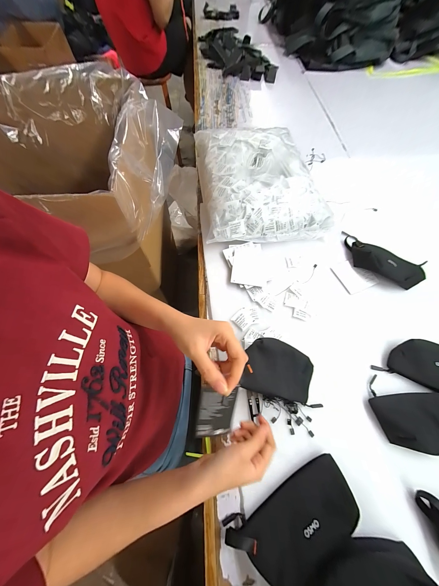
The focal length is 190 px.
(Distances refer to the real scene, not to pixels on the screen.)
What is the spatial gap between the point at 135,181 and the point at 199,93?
95.7cm

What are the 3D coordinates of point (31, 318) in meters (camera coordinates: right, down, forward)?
(-0.168, 0.023, 0.174)

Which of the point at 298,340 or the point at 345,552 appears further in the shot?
the point at 298,340

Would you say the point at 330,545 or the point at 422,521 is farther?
the point at 422,521

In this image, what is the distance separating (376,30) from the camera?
119.4 cm

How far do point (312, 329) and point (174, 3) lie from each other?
2.153 meters

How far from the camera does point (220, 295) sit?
0.491 metres

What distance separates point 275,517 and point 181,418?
0.217 metres

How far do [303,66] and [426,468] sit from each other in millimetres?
2011

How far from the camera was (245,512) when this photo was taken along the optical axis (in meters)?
0.323

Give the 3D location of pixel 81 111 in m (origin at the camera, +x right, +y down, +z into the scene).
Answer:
(-0.399, -0.524, 0.564)

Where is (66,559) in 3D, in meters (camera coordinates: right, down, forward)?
(-0.172, 0.300, 0.220)

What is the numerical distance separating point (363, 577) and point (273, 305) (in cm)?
41.1

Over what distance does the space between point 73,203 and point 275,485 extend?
2.054 ft

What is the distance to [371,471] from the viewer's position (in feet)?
1.190

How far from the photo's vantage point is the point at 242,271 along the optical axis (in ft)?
1.660

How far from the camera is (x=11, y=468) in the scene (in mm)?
146

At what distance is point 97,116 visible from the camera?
56.9 centimetres

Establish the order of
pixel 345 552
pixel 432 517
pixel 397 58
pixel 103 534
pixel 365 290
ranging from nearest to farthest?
pixel 103 534
pixel 345 552
pixel 432 517
pixel 365 290
pixel 397 58

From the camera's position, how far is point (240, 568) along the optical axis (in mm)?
305

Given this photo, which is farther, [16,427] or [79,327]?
[79,327]

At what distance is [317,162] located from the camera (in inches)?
30.29

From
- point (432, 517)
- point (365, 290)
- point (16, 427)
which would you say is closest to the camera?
point (16, 427)
